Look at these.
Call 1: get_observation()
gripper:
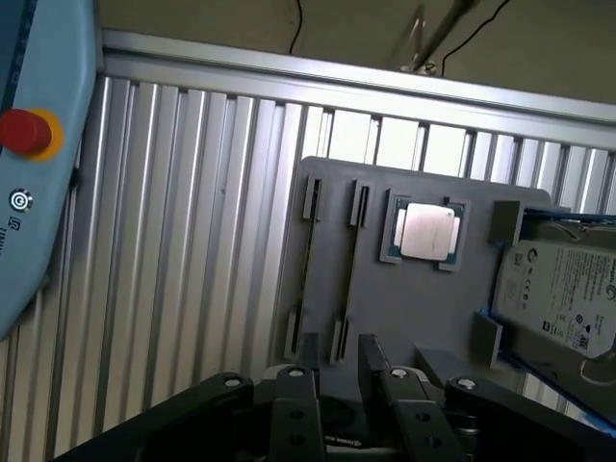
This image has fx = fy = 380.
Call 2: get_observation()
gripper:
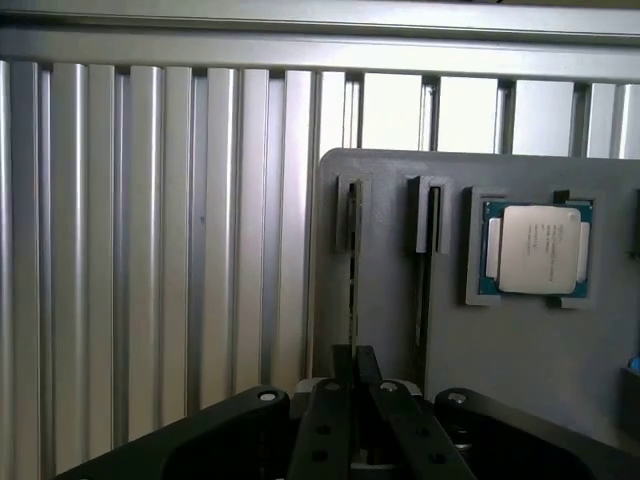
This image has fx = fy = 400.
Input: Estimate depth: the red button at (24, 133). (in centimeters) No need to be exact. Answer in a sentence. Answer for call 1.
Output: The depth is 25cm.
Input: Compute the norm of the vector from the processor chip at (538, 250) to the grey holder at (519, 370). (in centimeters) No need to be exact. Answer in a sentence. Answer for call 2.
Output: They're about 6cm apart.
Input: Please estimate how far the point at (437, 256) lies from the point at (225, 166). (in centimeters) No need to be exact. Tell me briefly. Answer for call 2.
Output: Roughly 12cm in a straight line.
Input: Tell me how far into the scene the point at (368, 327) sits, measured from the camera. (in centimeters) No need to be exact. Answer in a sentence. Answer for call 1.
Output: The camera is 31cm from the point at (368, 327).
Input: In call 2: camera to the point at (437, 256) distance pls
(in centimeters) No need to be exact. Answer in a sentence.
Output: I'd estimate 20cm.
